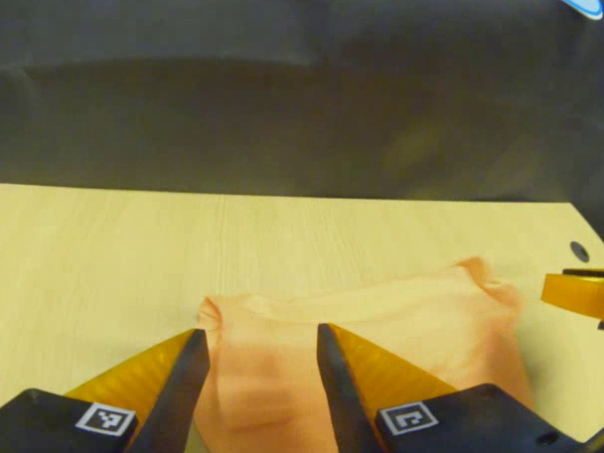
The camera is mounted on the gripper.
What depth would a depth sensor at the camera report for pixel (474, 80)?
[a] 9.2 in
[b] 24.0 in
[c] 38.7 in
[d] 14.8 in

a

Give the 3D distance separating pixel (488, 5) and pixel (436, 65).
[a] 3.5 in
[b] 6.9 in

a

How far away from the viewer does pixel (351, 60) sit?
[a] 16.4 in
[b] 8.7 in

b

